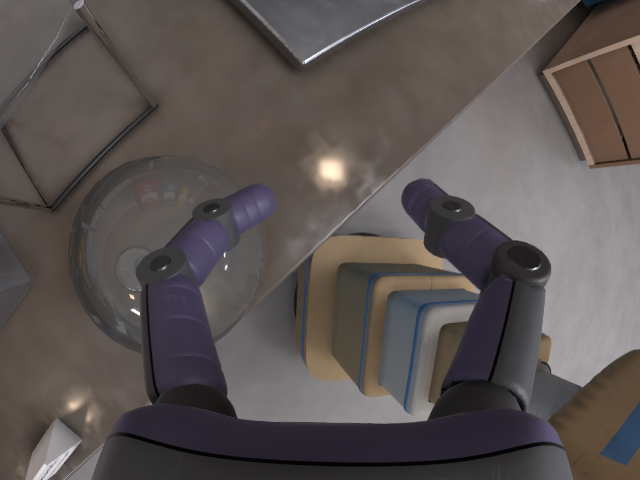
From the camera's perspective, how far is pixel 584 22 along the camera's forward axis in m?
1.60

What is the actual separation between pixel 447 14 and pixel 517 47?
0.16 metres

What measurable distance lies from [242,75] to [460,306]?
579mm

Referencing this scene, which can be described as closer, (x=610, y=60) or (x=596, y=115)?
(x=610, y=60)

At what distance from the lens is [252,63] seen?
0.31 meters

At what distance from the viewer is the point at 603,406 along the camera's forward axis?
8.56 inches

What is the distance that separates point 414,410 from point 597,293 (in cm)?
229.9

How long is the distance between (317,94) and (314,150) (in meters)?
0.07

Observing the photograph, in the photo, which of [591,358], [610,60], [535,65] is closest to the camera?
[610,60]

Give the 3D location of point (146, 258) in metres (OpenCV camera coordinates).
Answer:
(-0.056, 0.006, 0.093)

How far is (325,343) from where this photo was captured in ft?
3.35

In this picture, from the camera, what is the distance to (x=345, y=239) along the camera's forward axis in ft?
3.35

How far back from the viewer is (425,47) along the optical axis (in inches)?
14.45

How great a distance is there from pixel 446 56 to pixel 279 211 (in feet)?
1.05

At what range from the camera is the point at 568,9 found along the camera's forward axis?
0.48m

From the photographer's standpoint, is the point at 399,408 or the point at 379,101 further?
the point at 399,408

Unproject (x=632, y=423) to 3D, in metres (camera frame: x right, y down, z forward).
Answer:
(0.320, 0.188, 0.177)

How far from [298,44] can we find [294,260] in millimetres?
232

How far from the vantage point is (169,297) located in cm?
7.8

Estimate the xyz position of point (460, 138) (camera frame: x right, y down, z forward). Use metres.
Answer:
(0.659, -0.476, 1.362)

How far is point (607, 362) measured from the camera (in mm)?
2010

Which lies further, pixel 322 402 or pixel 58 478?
pixel 322 402

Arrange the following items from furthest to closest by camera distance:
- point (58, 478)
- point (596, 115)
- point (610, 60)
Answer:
1. point (596, 115)
2. point (610, 60)
3. point (58, 478)
